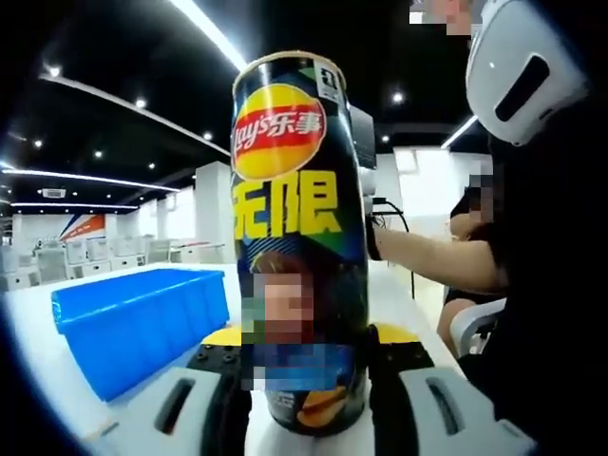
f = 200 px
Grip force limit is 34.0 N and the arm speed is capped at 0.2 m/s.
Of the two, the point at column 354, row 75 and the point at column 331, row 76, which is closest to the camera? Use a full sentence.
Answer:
Between the point at column 354, row 75 and the point at column 331, row 76, the one closer to the camera is the point at column 331, row 76.
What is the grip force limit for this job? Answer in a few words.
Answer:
34.0 N
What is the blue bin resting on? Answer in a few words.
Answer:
a white table
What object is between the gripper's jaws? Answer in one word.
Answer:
Can
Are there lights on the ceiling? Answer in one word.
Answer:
Yes
